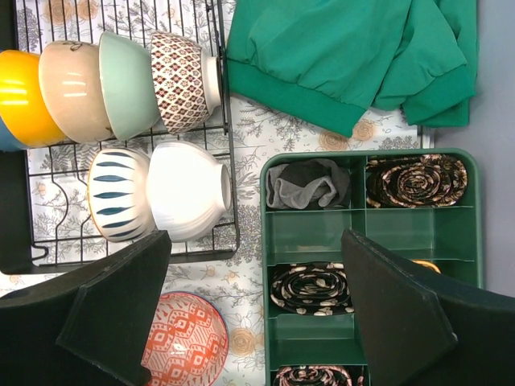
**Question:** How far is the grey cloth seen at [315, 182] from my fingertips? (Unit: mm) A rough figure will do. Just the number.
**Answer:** 220

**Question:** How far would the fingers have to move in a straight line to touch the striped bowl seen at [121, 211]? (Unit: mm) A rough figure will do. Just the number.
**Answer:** 223

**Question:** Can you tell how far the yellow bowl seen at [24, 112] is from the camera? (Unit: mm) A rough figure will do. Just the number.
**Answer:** 336

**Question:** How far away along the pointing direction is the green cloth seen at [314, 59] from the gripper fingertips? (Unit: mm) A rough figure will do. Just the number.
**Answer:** 278

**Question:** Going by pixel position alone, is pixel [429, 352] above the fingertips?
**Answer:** no

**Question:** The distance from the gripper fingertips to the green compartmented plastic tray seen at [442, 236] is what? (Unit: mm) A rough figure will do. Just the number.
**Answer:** 346

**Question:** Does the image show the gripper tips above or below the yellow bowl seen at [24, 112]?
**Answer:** below

